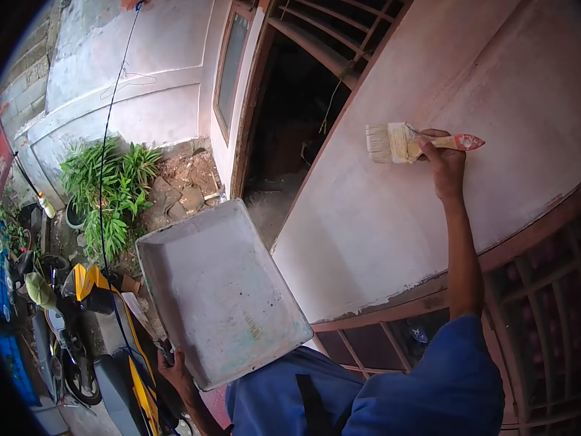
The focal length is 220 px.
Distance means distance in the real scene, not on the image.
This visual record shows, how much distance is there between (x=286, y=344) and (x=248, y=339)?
8.0 cm

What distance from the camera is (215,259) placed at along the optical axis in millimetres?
487

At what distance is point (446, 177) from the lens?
272mm

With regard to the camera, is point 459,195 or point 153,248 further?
point 153,248

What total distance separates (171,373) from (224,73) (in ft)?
6.591

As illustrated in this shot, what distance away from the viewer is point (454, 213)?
0.922ft

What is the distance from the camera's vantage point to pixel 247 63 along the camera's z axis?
1.047 m

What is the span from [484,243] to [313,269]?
0.765 meters

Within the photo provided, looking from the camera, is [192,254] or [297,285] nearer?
[192,254]

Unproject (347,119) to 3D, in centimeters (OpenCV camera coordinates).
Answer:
(15.4, -28.1, 57.5)

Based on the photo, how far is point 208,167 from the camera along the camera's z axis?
2411 mm

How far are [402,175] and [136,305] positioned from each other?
24.60 inches

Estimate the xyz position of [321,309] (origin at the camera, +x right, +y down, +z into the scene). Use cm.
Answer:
(15.1, 46.6, 105.7)

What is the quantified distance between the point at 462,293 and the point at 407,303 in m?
0.328

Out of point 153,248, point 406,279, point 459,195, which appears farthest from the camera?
point 406,279

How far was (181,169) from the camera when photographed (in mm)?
2291

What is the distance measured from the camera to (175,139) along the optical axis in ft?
7.020

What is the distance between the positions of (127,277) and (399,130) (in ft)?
7.789

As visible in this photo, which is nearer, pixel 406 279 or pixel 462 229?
pixel 462 229

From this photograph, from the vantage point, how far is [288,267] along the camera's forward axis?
126.5 cm

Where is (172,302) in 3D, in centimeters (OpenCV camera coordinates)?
(-26.2, 17.8, 41.1)

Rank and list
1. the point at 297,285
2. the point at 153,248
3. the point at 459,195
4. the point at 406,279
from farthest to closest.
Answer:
the point at 297,285
the point at 406,279
the point at 153,248
the point at 459,195

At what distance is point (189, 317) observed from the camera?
1.339 feet
